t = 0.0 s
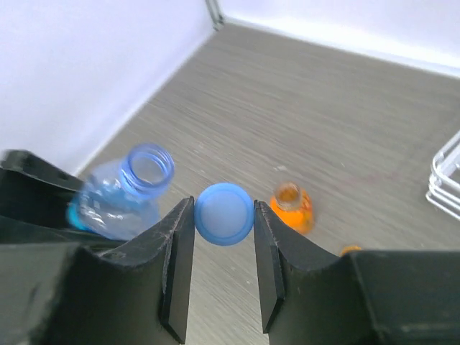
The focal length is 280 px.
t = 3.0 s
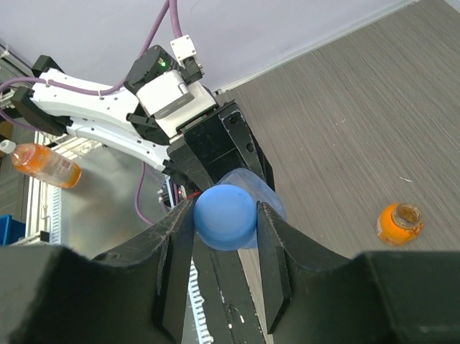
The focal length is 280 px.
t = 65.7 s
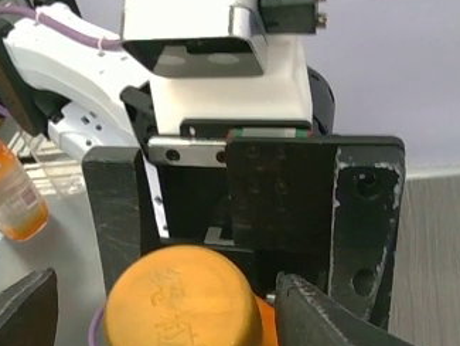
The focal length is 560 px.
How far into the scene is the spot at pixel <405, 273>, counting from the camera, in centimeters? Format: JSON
{"answer_cm": 62.8}
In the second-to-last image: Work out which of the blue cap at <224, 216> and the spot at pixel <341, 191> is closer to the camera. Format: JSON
{"answer": "blue cap at <224, 216>"}
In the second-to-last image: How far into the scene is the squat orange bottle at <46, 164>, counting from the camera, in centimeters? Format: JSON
{"answer_cm": 73.6}
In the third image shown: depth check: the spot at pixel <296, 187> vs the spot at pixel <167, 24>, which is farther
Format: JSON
{"answer": "spot at pixel <296, 187>"}
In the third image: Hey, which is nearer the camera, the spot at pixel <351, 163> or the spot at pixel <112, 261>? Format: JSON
{"answer": "spot at pixel <351, 163>"}
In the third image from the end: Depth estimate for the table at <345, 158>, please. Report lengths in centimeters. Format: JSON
{"answer_cm": 51.1}
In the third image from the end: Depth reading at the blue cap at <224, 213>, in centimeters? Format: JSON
{"answer_cm": 13.9}
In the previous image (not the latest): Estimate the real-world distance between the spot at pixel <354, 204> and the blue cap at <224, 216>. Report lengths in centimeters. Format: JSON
{"answer_cm": 50.6}
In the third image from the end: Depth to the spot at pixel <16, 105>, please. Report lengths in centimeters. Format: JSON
{"answer_cm": 60.2}
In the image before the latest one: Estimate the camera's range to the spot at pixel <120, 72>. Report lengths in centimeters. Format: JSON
{"answer_cm": 74.4}
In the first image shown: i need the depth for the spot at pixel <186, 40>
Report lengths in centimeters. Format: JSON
{"answer_cm": 84.0}
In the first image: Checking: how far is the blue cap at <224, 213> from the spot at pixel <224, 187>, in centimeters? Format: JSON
{"answer_cm": 1.3}
